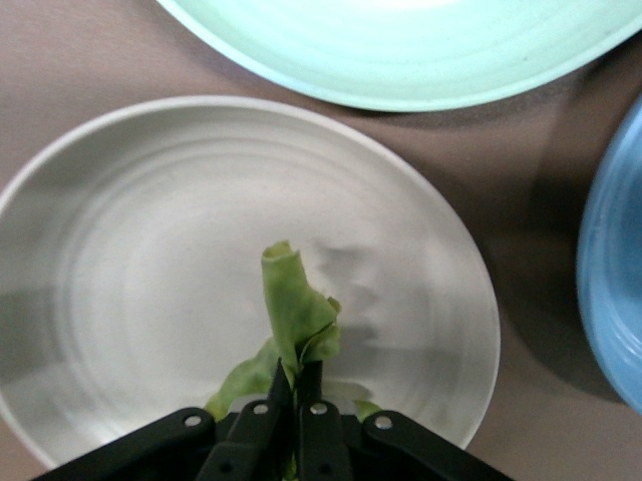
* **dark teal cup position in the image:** not in the image
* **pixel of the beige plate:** (x=150, y=252)
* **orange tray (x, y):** not in frame
